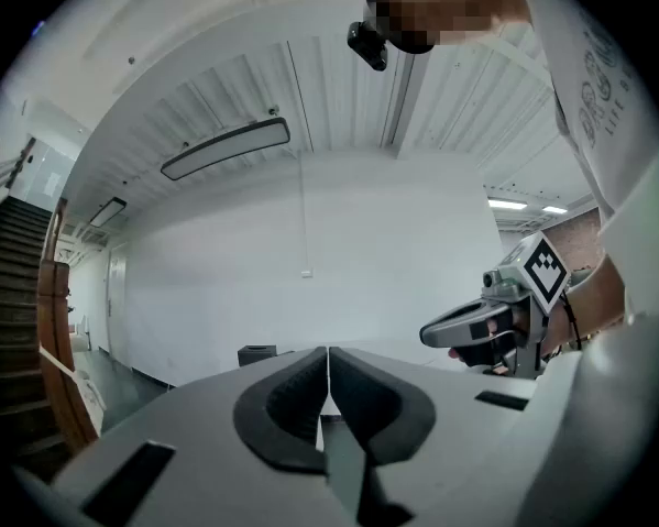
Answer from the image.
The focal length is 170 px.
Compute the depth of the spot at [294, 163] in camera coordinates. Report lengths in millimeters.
1541 mm

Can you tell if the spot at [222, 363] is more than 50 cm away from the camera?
Yep

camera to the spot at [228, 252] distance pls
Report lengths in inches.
56.4 in

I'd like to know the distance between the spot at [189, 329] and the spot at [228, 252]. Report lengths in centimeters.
93.7 cm

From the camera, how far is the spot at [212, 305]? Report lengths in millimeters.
1359 mm

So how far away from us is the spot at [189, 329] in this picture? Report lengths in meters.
1.340 m

